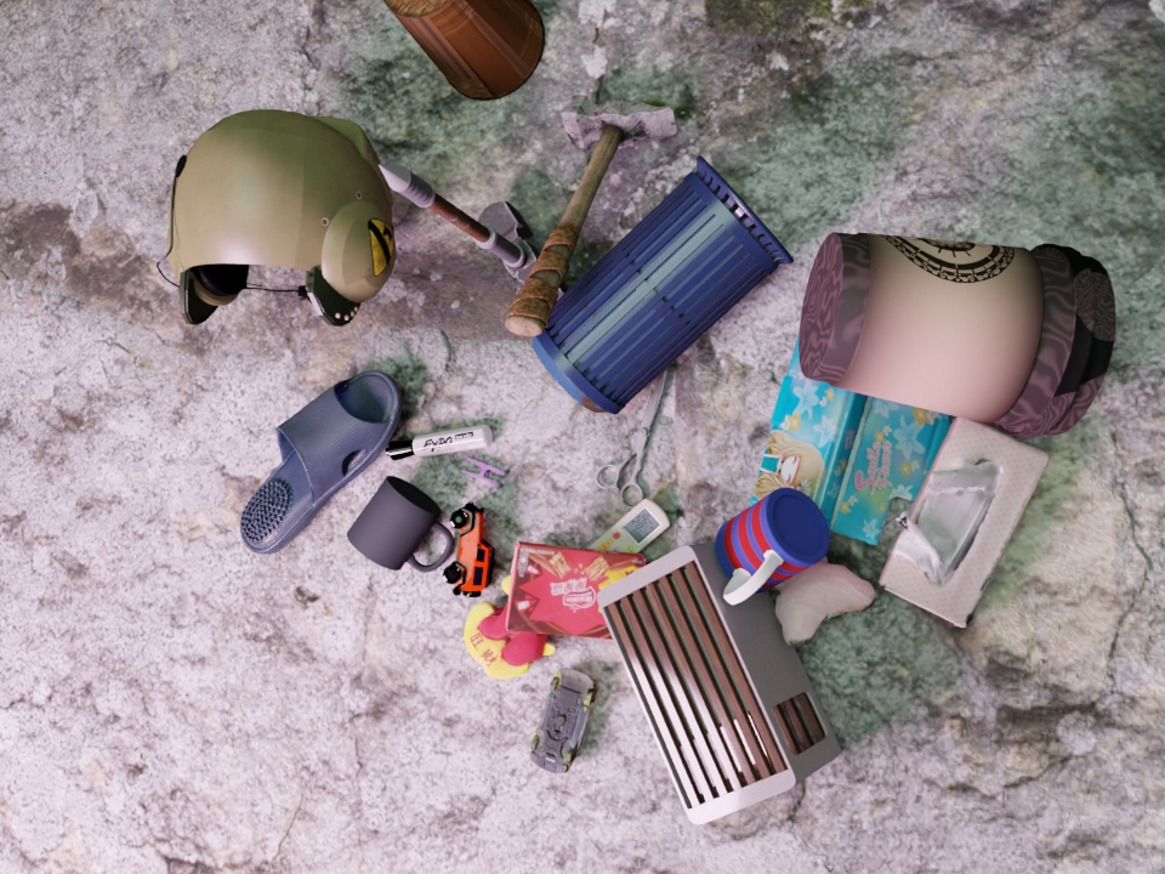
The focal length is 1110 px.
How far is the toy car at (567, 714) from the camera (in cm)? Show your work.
Opposite edges: (580, 671), (547, 770)
Actual size ≈ 10.8 cm
Size in pixels = √((580 - 547)² + (770 - 671)²) = 104 px
Depth = focal length × actual size / size in pixels = 1110 × 10.8 / 104 = 115.3 cm
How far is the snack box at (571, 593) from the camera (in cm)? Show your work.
Opposite edges: (514, 550), (646, 564)
Actual size ≈ 13.4 cm
Size in pixels = √((646 - 514)² + (564 - 550)²) = 133 px
Depth = focal length × actual size / size in pixels = 1110 × 13.4 / 133 = 111.8 cm
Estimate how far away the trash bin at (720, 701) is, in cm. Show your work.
Opposite edges: (668, 553), (769, 797)
Actual size ≈ 24.9 cm
Size in pixels = √((769 - 668)² + (797 - 553)²) = 264 px
Depth = focal length × actual size / size in pixels = 1110 × 24.9 / 264 = 104.7 cm
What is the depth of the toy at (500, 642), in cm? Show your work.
Opposite edges: (475, 605), (551, 654)
Actual size ≈ 9.5 cm
Size in pixels = √((551 - 475)² + (654 - 605)²) = 90 px
Depth = focal length × actual size / size in pixels = 1110 × 9.5 / 90 = 117.2 cm
